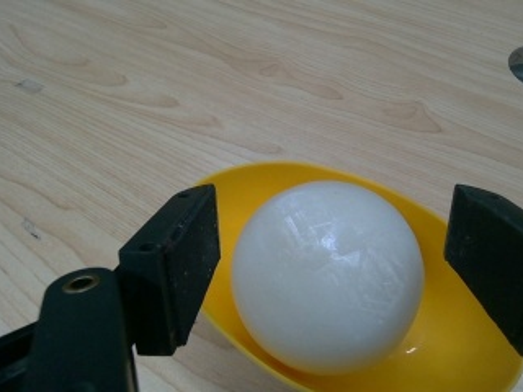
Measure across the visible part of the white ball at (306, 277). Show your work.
Physical size ≈ 6.2 cm
Endpoints: (232, 277), (422, 277)
Size in the image = 422 - 232 = 190 px
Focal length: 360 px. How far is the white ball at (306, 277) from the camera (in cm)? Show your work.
Distance = focal length × physical size / size in the image = 360 × 6.2 / 190 = 11.7 cm
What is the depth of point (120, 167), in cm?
21.8
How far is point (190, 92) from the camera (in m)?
0.250
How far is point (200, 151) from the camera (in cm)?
22.2
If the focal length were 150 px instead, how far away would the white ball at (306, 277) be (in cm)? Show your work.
Distance = focal length × physical size / size in the image = 150 × 6.2 / 190 = 4.9 cm
